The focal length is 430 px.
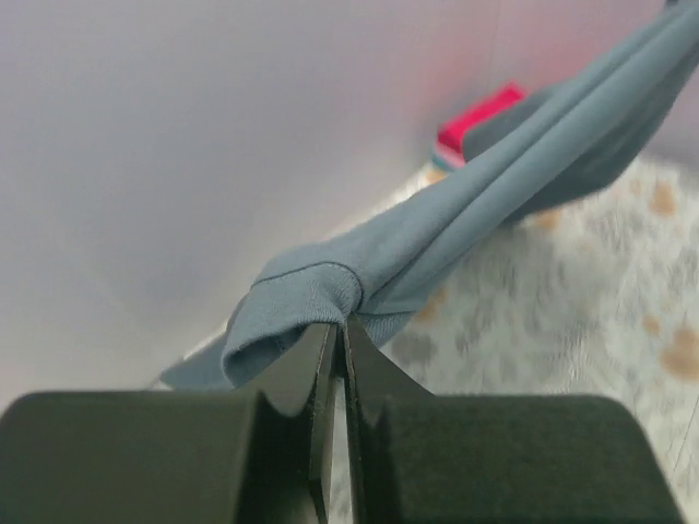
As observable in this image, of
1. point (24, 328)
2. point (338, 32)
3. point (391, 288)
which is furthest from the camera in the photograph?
point (338, 32)

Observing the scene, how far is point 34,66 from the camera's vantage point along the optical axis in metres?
0.325

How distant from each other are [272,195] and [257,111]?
118mm

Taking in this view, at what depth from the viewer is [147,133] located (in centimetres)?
41.2

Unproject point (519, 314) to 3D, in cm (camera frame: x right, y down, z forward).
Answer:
(23.9, 6.5, 57.0)

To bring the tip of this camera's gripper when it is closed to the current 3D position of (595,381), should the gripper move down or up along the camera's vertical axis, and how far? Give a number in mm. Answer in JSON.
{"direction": "down", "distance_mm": 118}

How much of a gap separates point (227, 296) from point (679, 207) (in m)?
0.695

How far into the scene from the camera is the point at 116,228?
435 millimetres

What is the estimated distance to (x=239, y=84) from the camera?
0.461m

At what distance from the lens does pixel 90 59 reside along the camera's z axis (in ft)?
1.146

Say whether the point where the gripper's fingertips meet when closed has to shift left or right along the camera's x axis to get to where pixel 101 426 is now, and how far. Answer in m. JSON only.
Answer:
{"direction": "left", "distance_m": 0.017}

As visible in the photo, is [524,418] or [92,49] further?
[92,49]

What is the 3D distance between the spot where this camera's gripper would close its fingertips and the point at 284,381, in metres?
0.067

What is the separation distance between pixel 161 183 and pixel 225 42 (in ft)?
0.520

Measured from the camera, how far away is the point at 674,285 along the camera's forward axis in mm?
566

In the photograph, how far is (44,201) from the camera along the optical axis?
0.373m

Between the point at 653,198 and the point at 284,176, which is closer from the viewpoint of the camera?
the point at 284,176

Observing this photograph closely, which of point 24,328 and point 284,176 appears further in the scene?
point 284,176

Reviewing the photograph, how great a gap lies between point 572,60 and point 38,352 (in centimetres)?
92.6

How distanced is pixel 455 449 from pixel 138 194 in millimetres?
466

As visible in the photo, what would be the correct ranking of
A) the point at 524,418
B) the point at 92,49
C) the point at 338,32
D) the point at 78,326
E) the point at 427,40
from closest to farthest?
1. the point at 524,418
2. the point at 92,49
3. the point at 78,326
4. the point at 338,32
5. the point at 427,40

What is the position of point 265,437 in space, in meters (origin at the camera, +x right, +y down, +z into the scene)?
(-0.006, 0.015, 0.037)

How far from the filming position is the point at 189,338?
1.945ft

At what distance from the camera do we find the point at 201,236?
52.2cm

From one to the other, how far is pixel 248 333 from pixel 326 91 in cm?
47.6

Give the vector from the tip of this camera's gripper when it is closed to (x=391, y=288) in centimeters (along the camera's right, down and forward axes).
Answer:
(2.1, -0.9, 1.8)

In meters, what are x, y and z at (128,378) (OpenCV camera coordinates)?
(-0.273, 0.144, 0.547)
